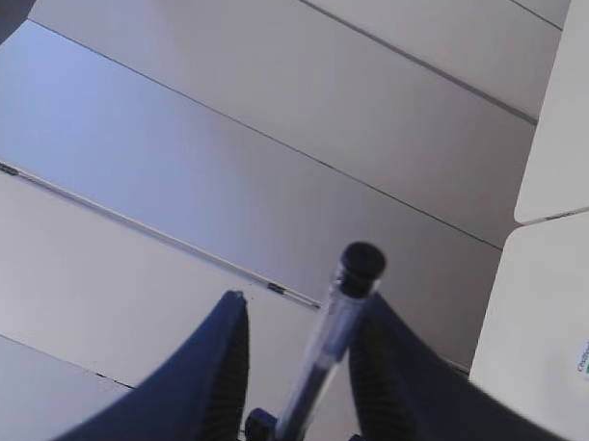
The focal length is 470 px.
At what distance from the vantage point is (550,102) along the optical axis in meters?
0.936

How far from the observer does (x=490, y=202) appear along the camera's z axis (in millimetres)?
1567

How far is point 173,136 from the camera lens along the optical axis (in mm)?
1366

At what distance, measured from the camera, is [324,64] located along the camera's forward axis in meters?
1.488

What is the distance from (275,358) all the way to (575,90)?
0.930 metres

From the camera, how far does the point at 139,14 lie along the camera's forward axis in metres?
1.395

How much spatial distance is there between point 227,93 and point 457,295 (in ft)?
3.059

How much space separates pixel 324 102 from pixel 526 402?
3.478 ft

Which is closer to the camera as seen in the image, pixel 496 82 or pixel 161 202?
pixel 161 202

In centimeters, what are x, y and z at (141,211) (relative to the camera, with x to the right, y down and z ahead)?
(-41.0, -2.5, 127.5)

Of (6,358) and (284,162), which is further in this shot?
(284,162)

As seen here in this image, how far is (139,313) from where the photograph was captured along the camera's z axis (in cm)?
124.6

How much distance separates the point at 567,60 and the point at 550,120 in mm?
147

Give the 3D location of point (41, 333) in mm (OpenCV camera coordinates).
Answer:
(-631, 282, 1211)

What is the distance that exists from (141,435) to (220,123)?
1407 millimetres

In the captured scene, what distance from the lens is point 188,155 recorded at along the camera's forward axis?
136.2 cm

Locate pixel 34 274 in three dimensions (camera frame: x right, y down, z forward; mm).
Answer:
(-650, 135, 1205)

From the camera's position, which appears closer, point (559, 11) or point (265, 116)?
point (559, 11)

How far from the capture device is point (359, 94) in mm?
1505

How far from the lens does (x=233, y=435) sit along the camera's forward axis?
0.104 metres

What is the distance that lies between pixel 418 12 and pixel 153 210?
3.082 feet
